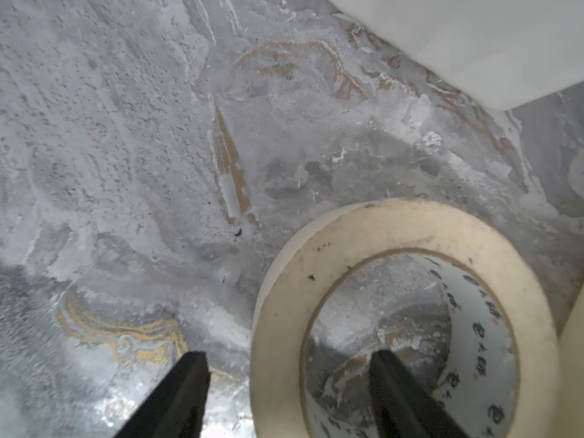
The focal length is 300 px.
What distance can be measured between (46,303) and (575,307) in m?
0.239

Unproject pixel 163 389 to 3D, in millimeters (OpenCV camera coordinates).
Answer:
(-35, 43, 83)

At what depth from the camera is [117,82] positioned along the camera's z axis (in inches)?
5.19

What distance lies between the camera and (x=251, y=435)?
135 millimetres

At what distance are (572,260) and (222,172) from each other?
7.07 inches

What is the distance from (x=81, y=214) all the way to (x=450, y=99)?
0.600ft

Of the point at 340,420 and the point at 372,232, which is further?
the point at 340,420

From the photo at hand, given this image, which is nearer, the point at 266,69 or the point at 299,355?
the point at 299,355

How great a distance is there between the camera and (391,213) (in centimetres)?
10.7

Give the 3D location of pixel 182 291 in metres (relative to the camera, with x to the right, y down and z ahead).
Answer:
(-0.049, 0.030, 0.133)

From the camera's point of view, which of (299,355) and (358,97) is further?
(358,97)

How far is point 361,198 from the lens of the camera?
5.60 inches

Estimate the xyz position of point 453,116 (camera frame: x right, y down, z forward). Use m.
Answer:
(0.082, -0.049, 0.148)

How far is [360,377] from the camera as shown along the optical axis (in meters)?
0.140

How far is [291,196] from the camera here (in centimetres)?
13.9

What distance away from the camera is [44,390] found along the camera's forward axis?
0.127 meters

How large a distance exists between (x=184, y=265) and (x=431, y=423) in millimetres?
105

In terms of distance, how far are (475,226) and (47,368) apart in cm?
18.1

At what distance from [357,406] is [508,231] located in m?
0.108

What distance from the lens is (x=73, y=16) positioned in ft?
0.429

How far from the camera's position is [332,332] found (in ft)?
0.457
